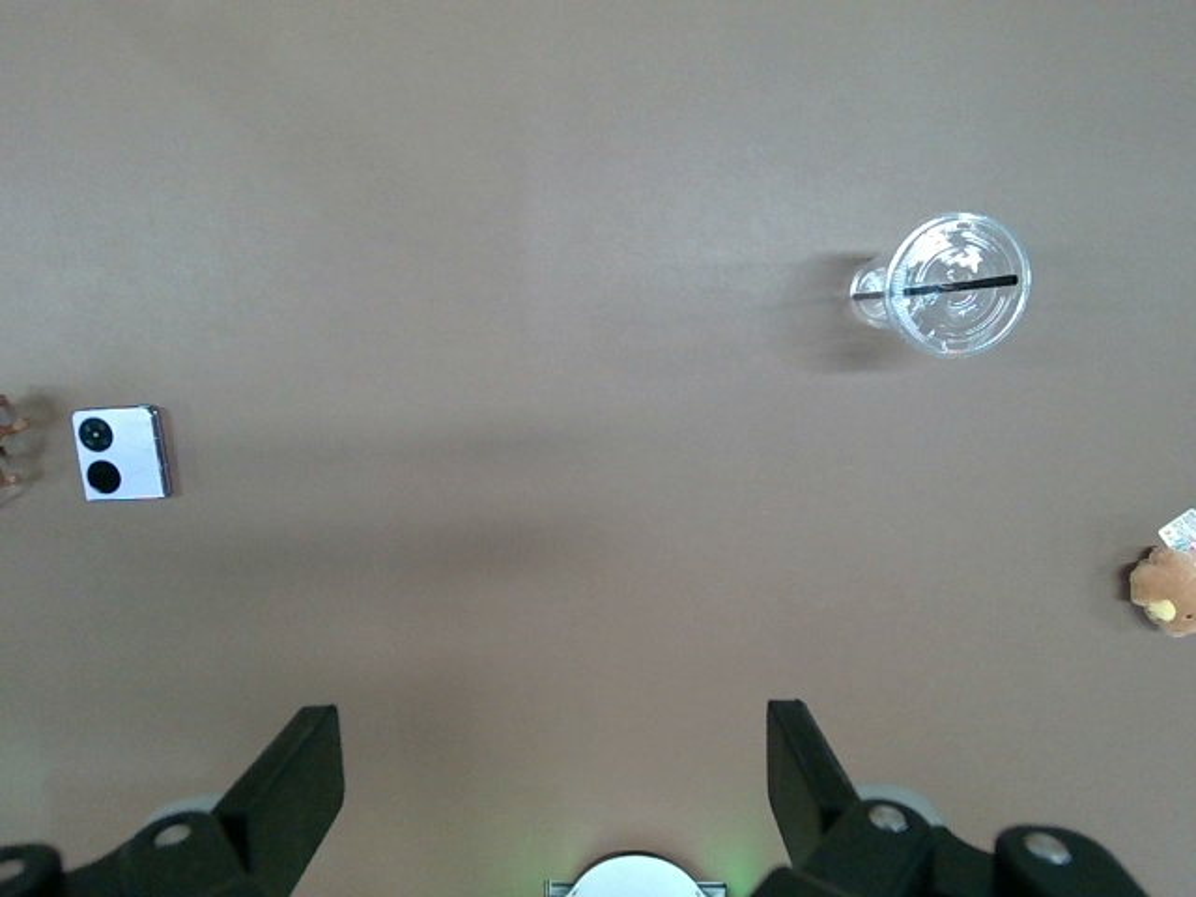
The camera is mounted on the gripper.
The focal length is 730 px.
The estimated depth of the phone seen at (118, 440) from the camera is 65.5cm.
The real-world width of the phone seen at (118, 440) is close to 8.2cm.
